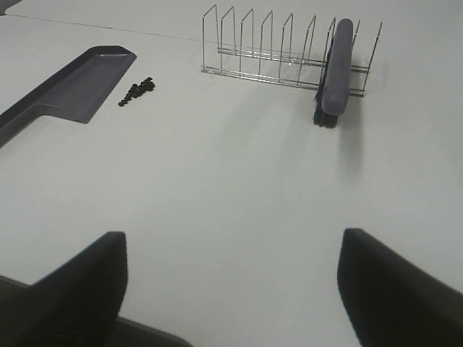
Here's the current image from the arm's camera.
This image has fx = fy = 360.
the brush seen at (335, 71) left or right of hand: Right.
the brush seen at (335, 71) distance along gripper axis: 13.4 in.
